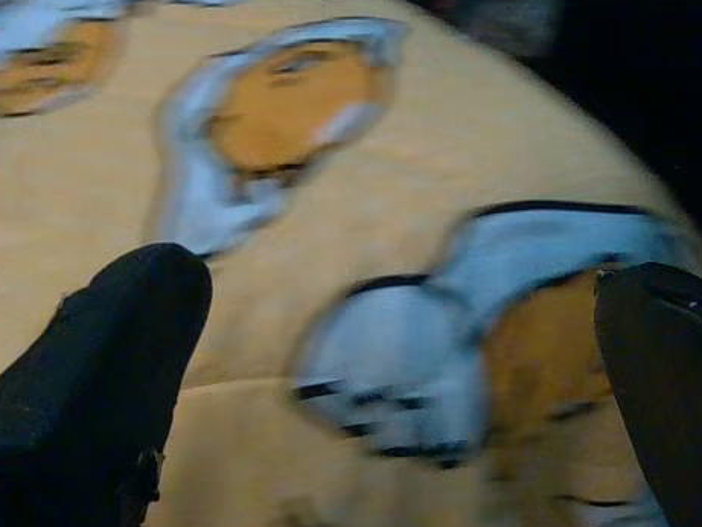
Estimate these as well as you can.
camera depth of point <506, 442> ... 0.319 m
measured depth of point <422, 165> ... 0.338 m
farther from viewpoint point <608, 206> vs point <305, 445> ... point <608, 206>
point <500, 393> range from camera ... 0.311 m
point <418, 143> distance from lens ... 0.349 m
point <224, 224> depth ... 0.316 m
